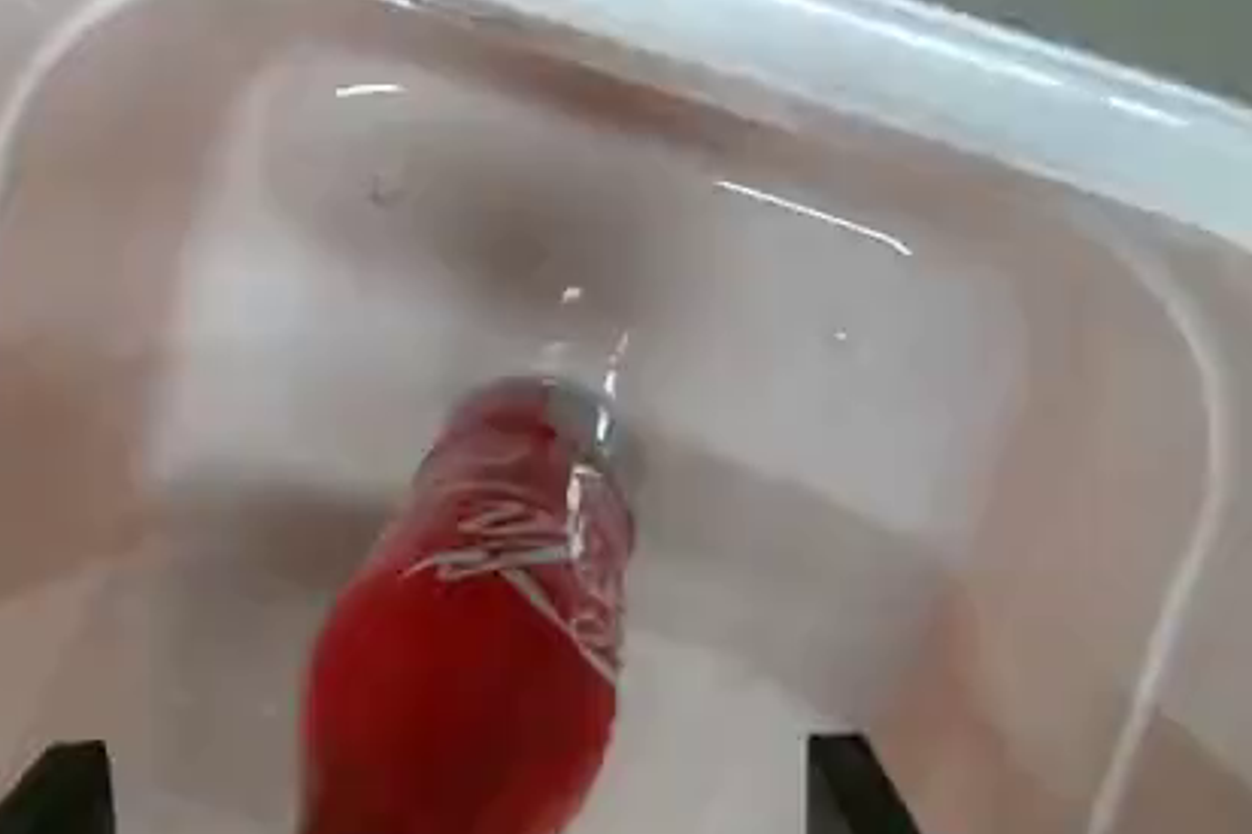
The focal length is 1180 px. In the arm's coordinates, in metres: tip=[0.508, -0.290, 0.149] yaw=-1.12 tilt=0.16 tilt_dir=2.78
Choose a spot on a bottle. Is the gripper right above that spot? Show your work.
Bottle: pixel (459, 705)
Spot straight below the gripper: (482, 702)
Gap right in the picture ≈ -0.003 m
Gap up in the picture ≈ -0.001 m
Picture right, in the arm's axes = (cos(yaw), sin(yaw)) = (cos(-1.12), sin(-1.12)) = (0.436, -0.900)
Picture up, in the arm's axes = (-sin(yaw), cos(yaw)) = (0.900, 0.436)
Move = gap right * picture right + gap up * picture up = -0.003 * (0.436, -0.900) + (-0.001) * (0.900, 0.436) = (-0.002, 0.002) m
Target = tip + move = (0.508, -0.290) + (-0.002, 0.002) = (0.506, -0.288) m
Length of the move = sqrt((-0.002)^2 + 0.002^2) = 0.003 m
Lined up (within 0.02 m)? 0.003 < 0.02, so yes
